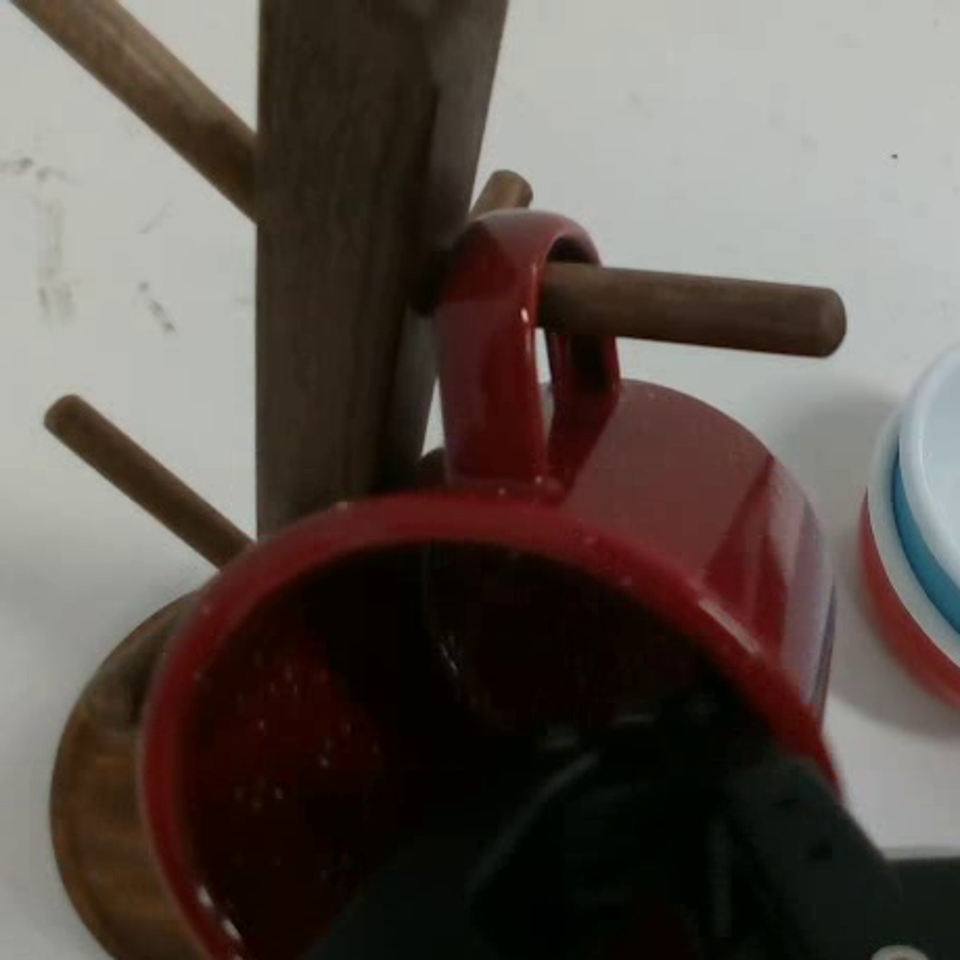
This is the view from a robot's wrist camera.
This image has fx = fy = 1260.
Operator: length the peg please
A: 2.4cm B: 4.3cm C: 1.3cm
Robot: B: 4.3cm
